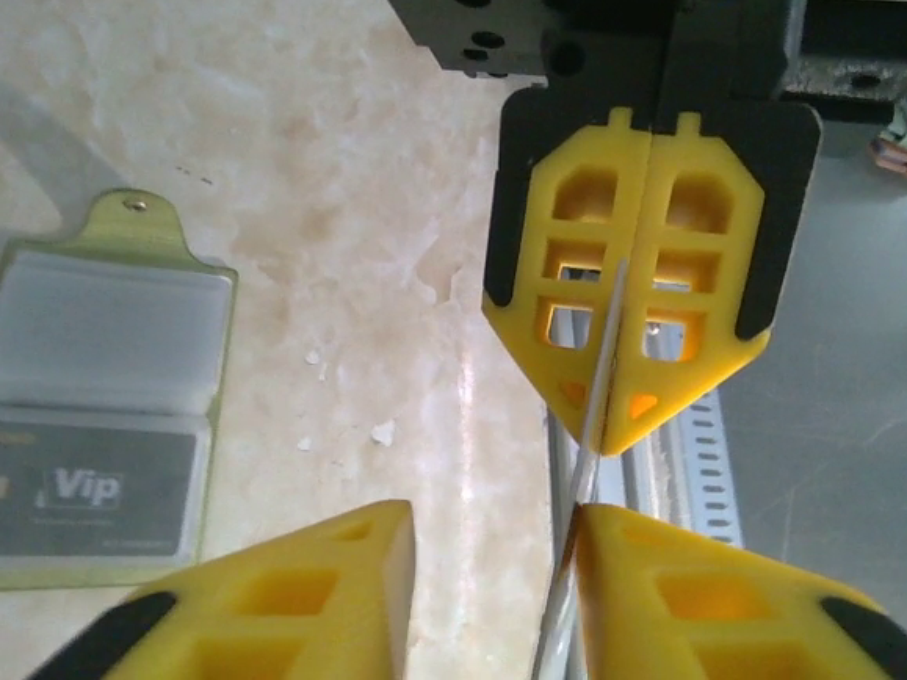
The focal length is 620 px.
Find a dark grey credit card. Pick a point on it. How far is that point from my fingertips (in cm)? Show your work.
Where the fingertips would meet: at (496, 534), depth ≈ 9.4 cm
Dark grey credit card: at (85, 491), depth ≈ 26.5 cm
Ahead = object depth - fingertip depth = 26.5 - 9.4 = 17.1 cm
Right of the fingertips ≈ -17.7 cm
Down from the fingertips ≈ 4.5 cm
Distance = sqrt(ahead^2 + right^2 + down^2) = sqrt(17.1^2 + (-17.7)^2 + 4.5^2) = 25.0 cm
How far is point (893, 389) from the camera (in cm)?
53.0
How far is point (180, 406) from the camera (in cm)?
29.3
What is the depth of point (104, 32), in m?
0.364
